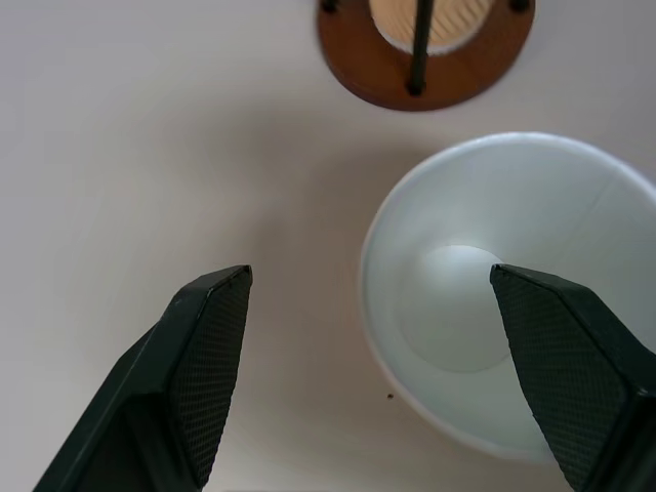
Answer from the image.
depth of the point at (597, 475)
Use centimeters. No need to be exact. 6 centimeters
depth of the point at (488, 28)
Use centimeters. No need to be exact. 18 centimeters
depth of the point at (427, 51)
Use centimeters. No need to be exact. 18 centimeters
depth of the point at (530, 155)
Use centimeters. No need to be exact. 11 centimeters
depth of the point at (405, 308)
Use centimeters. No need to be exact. 15 centimeters
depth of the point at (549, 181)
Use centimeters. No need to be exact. 11 centimeters
